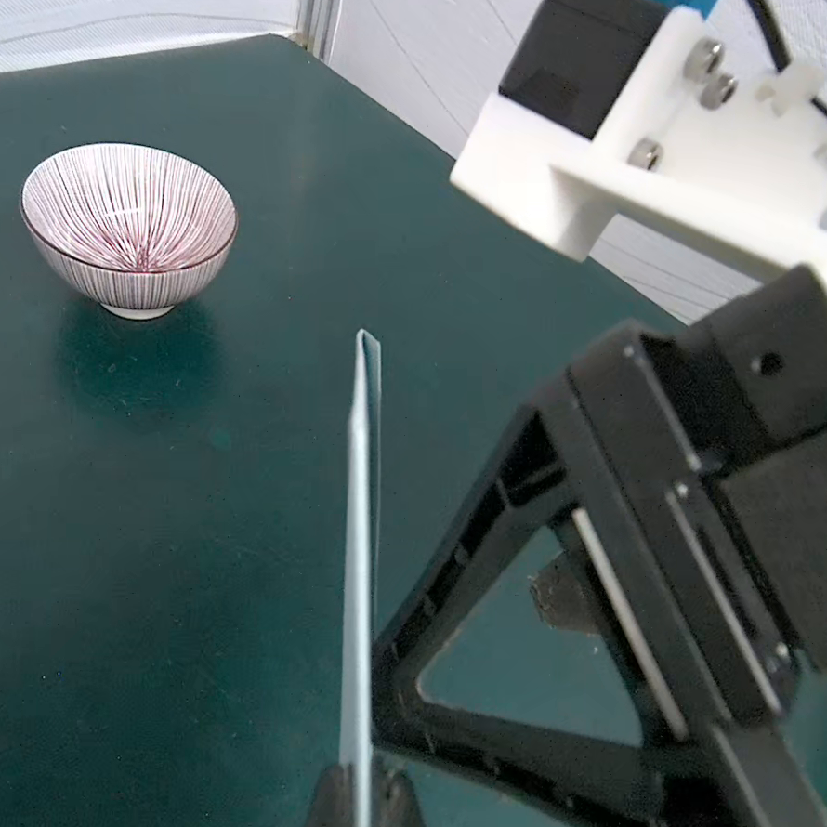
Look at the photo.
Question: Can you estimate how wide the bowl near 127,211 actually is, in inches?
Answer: Approximately 4.5 inches.

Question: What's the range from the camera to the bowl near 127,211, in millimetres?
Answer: Approximately 383 millimetres.

